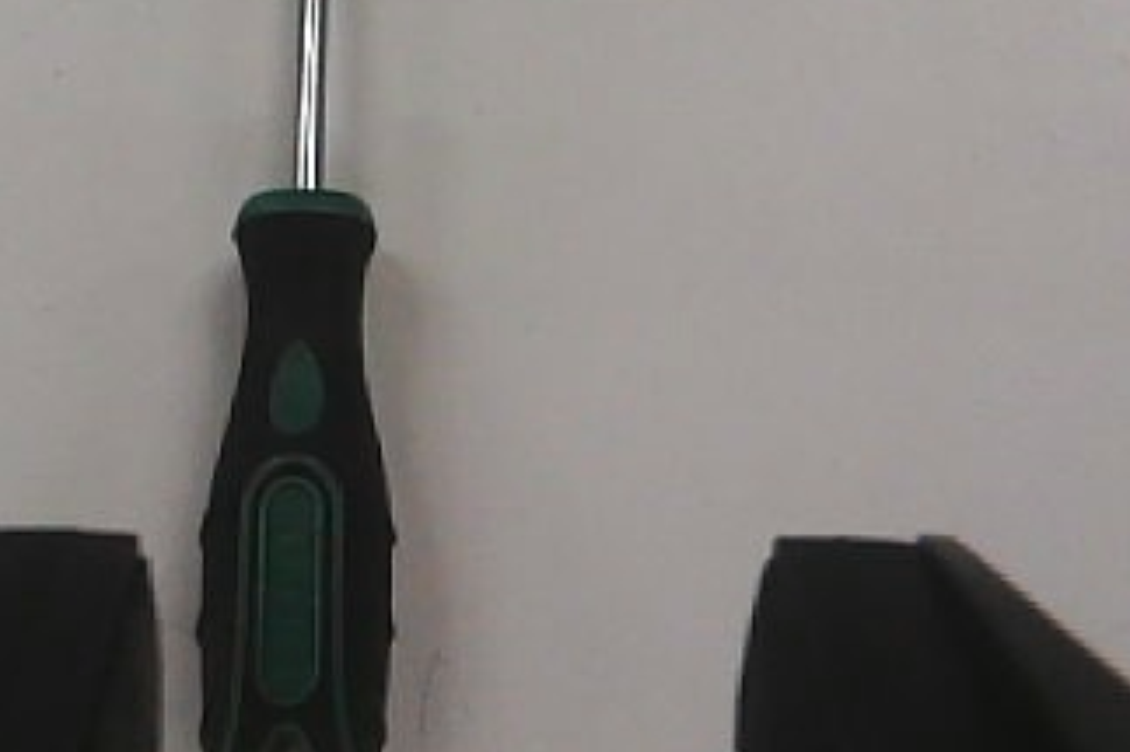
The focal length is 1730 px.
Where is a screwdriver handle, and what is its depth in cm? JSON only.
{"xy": [295, 624], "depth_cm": 26.8}
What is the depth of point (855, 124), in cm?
31.9
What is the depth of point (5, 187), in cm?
32.4
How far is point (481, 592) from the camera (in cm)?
29.5
